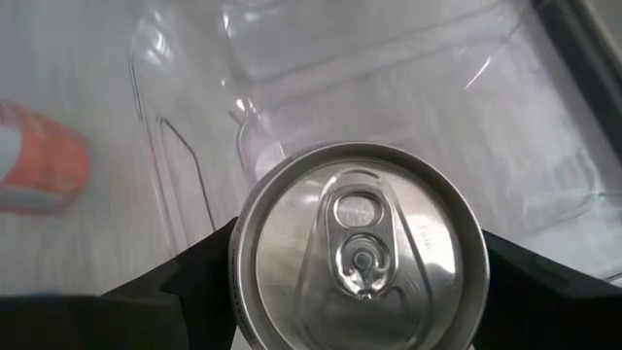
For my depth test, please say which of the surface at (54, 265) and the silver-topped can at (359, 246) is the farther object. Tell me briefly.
It would be the surface at (54, 265).

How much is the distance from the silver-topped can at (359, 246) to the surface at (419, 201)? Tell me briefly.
Best guess: 1.8 cm.

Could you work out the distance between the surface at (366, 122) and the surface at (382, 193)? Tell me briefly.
Close to 16.2 cm.

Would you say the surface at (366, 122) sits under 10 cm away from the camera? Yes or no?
No.

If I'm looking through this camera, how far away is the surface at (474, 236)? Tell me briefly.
Its depth is about 7.4 cm.

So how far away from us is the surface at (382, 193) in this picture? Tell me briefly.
7.7 cm.

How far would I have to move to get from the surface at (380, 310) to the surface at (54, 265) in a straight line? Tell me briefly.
It's about 24.6 cm.

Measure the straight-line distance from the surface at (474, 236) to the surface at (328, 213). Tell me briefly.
Close to 3.5 cm.

